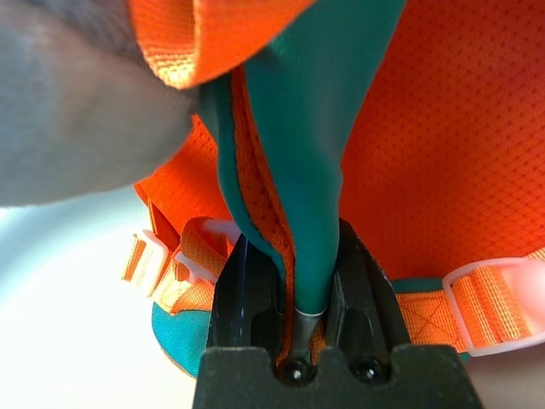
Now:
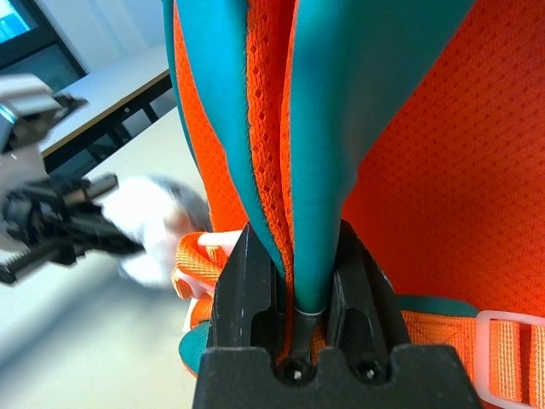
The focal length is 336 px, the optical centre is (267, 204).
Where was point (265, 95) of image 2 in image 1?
moved
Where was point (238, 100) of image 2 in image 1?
moved
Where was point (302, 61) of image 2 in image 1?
moved
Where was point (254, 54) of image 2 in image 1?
moved
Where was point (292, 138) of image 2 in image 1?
moved
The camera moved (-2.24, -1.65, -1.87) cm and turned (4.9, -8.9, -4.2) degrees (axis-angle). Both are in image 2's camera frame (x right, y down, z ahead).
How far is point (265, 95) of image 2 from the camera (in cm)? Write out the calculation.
Match in image 1: it moved, so can't triangulate
Depth by eye ≈ 7.3 cm
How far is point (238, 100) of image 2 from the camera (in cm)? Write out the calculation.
Match in image 1: it moved, so can't triangulate
Depth by eye ≈ 7.4 cm
